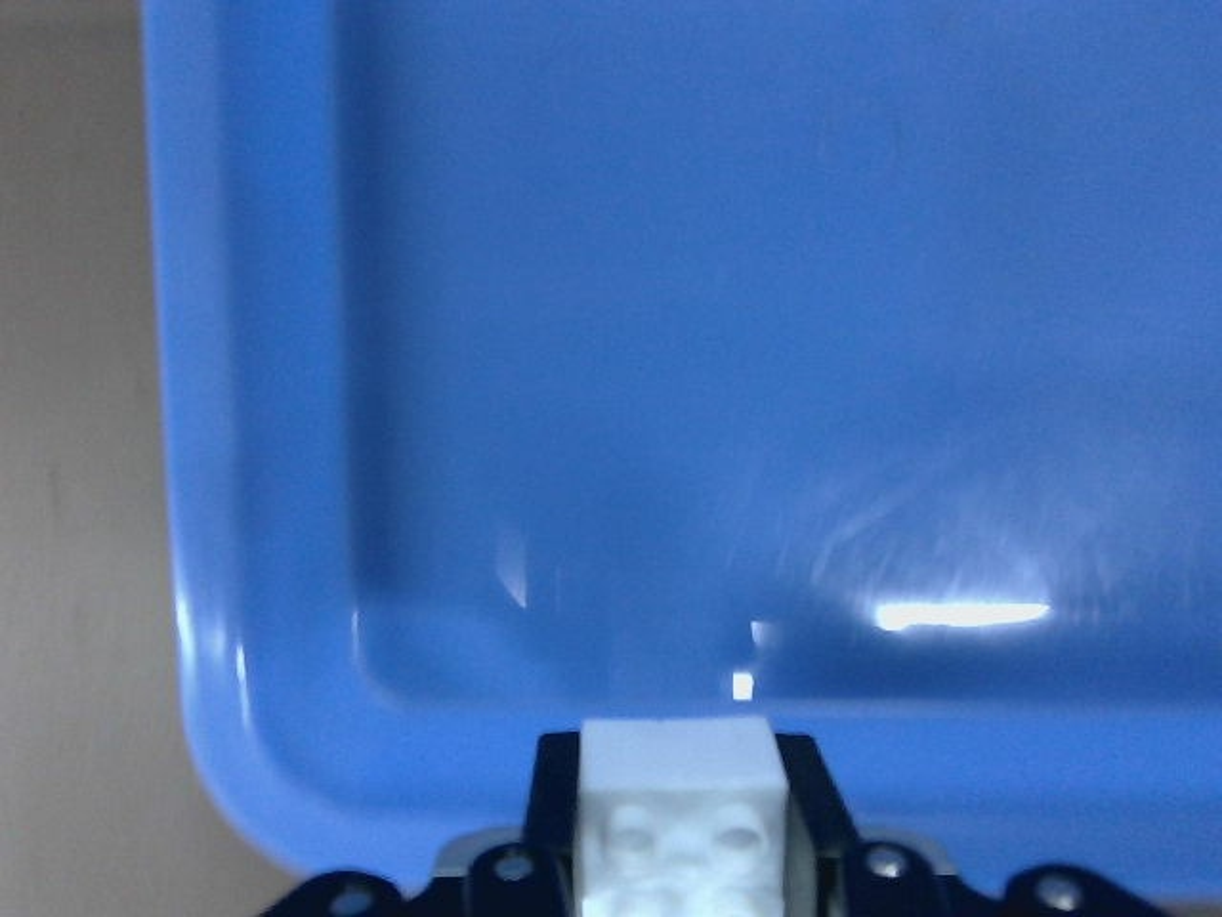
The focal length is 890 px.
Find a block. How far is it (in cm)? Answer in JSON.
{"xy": [680, 797], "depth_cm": 12.1}
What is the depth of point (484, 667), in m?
0.20
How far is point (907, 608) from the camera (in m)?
0.20
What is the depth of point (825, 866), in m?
0.11
